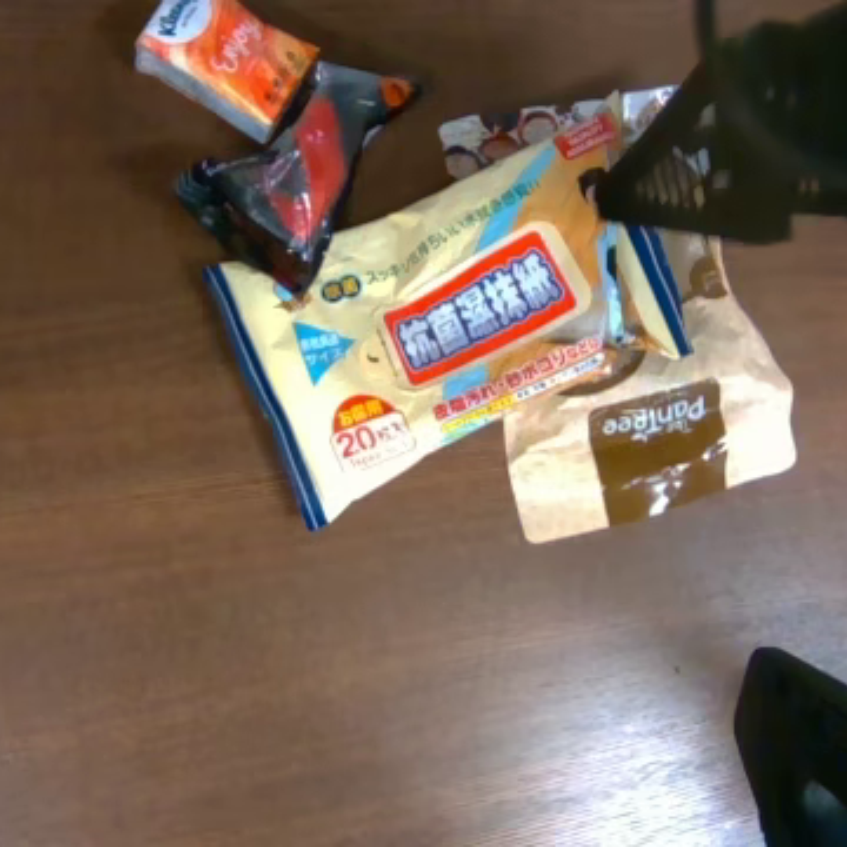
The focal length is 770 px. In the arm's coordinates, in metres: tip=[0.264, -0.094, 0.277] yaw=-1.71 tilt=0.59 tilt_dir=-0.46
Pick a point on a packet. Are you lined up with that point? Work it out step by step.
Packet: at (234, 62)
Where the gripper would land: (246, 549)
Error right in the image ≈ -0.013 m
Error up in the image ≈ 0.229 m
Image right, in the arm's axes = (cos(yaw), sin(yaw)) = (cos(-1.71), sin(-1.71)) = (-0.139, -0.990)
Image up, in the arm's axes = (-sin(yaw), cos(yaw)) = (0.990, -0.139)
Move = error right × image right + error up × image up = -0.013 × (-0.139, -0.990) + 0.229 × (0.990, -0.139) = (0.229, -0.019) m
Target = tip + move = (0.264, -0.094) + (0.229, -0.019) = (0.493, -0.113) m
Length of the move = √(0.229² + (-0.019)²) = 0.230 m
Lined up (within 0.02 m)? 0.230 ≥ 0.02, so no
